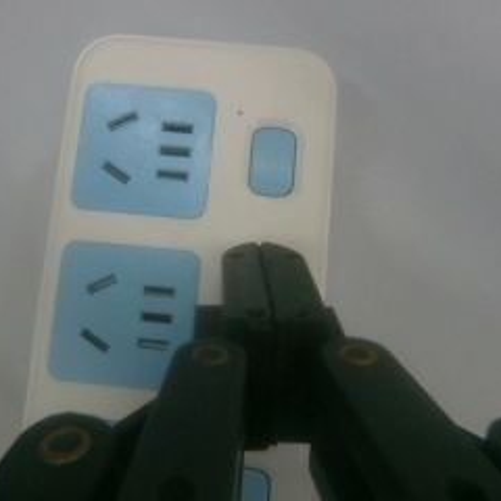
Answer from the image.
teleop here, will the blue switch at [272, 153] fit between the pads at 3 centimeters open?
yes
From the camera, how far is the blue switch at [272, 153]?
approximately 11.6 centimeters
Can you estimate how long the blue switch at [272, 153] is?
approximately 1.8 centimeters
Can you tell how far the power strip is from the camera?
approximately 11.6 centimeters
